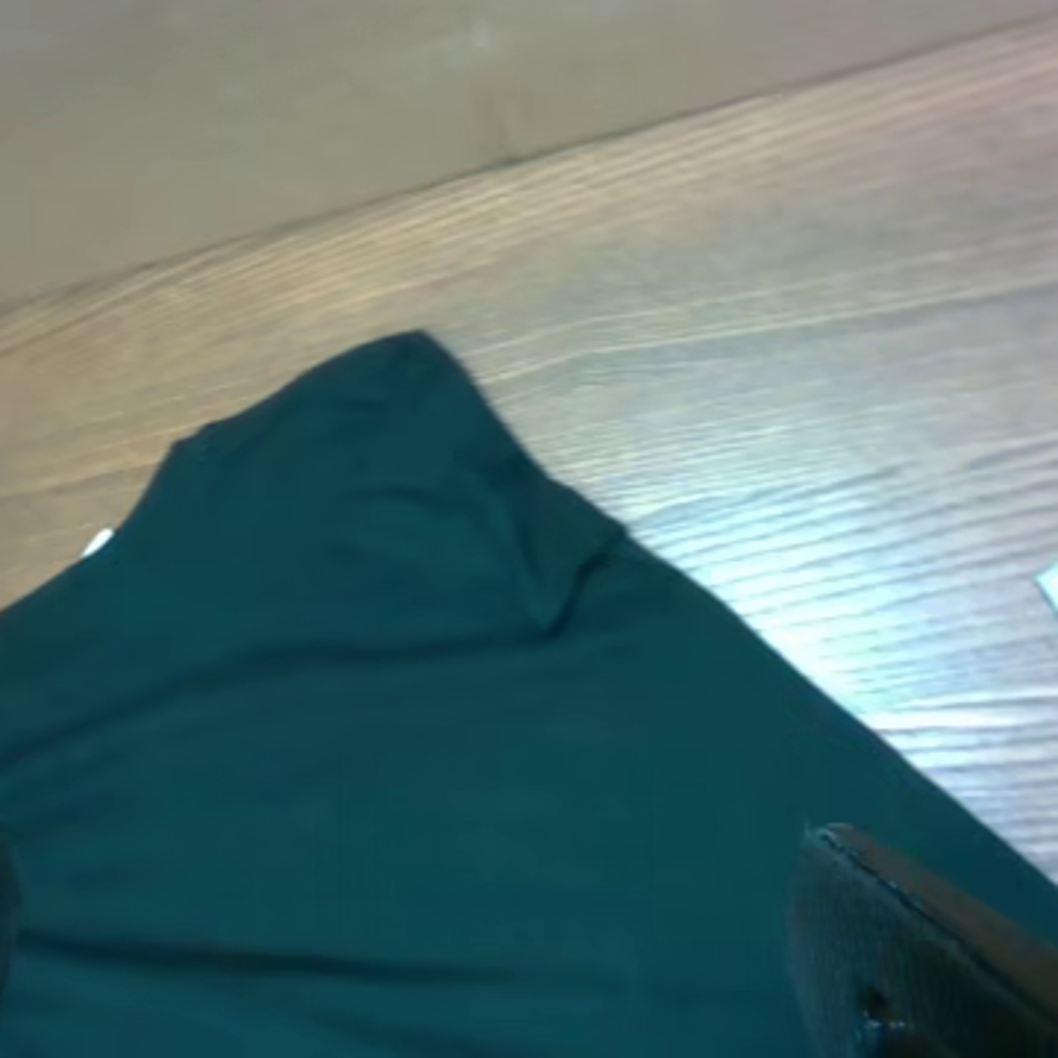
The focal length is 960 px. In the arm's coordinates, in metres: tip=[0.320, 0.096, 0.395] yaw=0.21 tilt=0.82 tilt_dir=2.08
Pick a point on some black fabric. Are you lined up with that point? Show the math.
Black fabric: at (401, 768)
Spot straight below the gripper: (653, 872)
Error right in the picture ≈ -0.128 m
Error up in the picture ≈ 0.052 m
Picture right, in the arm's axes = (cos(yaw), sin(yaw)) = (cos(0.21), sin(0.21)) = (0.978, 0.208)
Picture up, in the arm's axes = (-sin(yaw), cos(yaw)) = (-0.208, 0.978)
Move = error right · picture right + error up · picture up = -0.128 · (0.978, 0.208) + 0.052 · (-0.208, 0.978) = (-0.136, 0.024) m
Target = tip + move = (0.320, 0.096) + (-0.136, 0.024) = (0.184, 0.120) m
Distance to move = √((-0.136)² + 0.024²) = 0.138 m
Lined up (within 0.02 m)? 0.138 ≥ 0.02, so no
